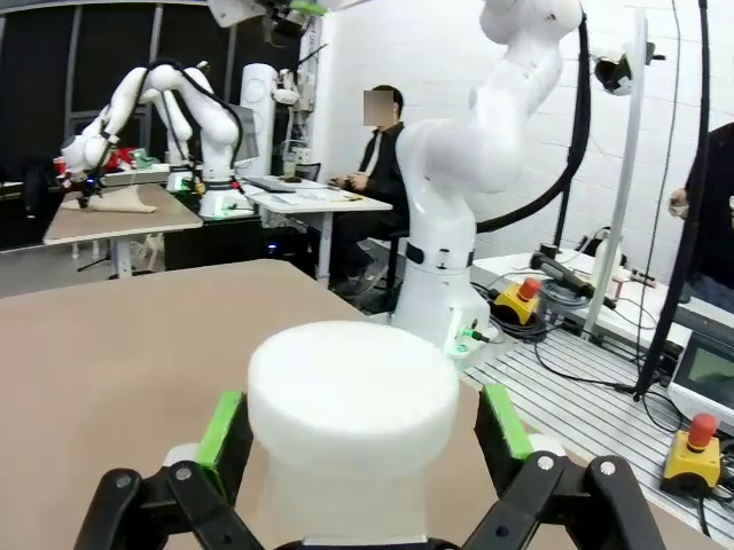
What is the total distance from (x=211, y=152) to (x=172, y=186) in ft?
2.827

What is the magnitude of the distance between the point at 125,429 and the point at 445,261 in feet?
1.673

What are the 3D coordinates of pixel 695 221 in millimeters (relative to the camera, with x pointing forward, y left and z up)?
(430, -445, 81)

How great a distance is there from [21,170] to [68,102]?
85.6cm

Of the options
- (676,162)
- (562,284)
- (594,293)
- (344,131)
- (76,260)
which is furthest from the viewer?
(344,131)

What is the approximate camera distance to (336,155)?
4263 mm

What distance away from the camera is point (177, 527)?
8.9cm

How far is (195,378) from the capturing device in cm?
36.5

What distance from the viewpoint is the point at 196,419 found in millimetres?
311

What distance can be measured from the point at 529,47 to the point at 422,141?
0.260 m

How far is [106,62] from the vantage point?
10.286 ft

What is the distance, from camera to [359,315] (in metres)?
0.526

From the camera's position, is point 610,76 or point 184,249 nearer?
point 610,76

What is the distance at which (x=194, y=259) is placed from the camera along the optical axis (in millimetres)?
1709

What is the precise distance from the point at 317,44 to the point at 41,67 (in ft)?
9.945

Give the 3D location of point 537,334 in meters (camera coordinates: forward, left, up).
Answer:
(0.798, -0.351, -0.106)

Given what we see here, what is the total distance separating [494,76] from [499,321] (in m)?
0.478

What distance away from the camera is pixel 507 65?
1.949 feet

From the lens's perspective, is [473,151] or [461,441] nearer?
[461,441]

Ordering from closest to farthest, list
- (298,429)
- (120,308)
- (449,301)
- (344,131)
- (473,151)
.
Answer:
(298,429) → (120,308) → (473,151) → (449,301) → (344,131)

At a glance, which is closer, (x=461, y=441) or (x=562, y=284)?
(x=461, y=441)

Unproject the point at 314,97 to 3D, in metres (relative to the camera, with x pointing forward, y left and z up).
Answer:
(4.356, 0.575, 2.081)

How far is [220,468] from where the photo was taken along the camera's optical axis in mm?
104
